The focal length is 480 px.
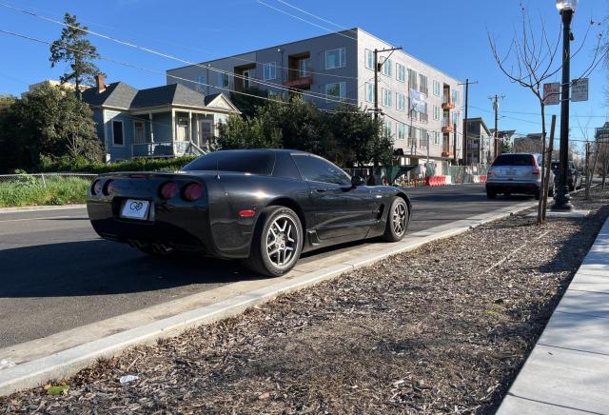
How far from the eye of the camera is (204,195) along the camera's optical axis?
14.5 feet

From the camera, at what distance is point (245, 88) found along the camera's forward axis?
45.5 metres

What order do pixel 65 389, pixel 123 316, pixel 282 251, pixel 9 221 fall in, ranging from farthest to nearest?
pixel 9 221 > pixel 282 251 > pixel 123 316 > pixel 65 389

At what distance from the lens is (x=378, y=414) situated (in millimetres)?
2367

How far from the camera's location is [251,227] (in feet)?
15.7

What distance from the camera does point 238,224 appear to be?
4.64 m

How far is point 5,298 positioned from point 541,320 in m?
4.60

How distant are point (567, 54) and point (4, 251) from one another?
11.0 m

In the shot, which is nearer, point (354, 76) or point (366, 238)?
point (366, 238)

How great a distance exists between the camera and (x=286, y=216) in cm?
516

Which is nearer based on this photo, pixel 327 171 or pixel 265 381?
pixel 265 381

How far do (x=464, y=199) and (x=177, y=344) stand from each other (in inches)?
625

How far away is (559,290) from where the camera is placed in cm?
459

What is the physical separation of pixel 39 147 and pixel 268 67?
23.0m

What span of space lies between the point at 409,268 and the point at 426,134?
53304 mm

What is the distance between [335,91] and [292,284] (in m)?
39.5

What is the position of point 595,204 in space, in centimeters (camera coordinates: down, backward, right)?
(-10, -1416, 856)

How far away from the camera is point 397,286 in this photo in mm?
4785

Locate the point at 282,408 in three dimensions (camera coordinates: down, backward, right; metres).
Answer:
(1.01, -2.42, -0.11)

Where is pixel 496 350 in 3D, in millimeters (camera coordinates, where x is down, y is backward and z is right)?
(934, -3139, 1251)

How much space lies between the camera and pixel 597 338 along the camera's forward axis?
10.9 feet

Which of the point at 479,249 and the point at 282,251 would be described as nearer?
the point at 282,251

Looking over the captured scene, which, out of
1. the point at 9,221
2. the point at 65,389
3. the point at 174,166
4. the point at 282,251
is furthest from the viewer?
the point at 174,166
